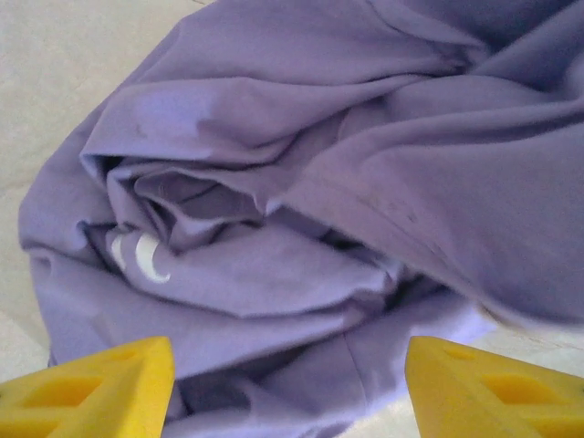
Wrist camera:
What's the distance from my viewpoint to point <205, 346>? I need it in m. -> About 0.169 m
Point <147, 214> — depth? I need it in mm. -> About 178 mm
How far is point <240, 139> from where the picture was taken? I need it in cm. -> About 18.3 cm
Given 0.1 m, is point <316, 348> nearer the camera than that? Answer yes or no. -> No
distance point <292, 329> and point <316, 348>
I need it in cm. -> About 2.3 cm
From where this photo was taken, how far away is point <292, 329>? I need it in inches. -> About 6.9 in
